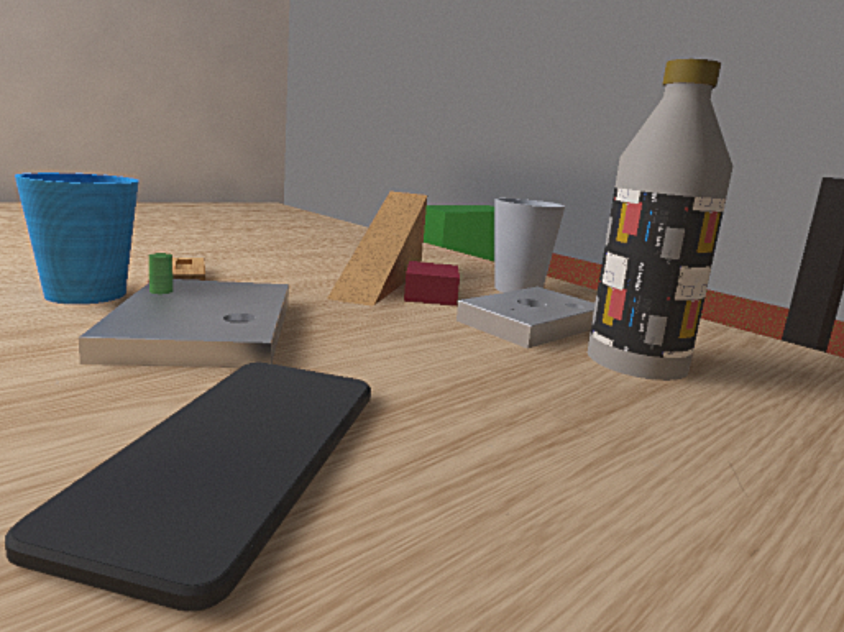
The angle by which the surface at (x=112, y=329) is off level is 1 deg.
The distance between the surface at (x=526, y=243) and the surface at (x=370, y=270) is 144mm.
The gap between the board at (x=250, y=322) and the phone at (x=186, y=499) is 9mm.
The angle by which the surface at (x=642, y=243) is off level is 90 deg.
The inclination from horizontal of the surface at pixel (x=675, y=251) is 90 deg.
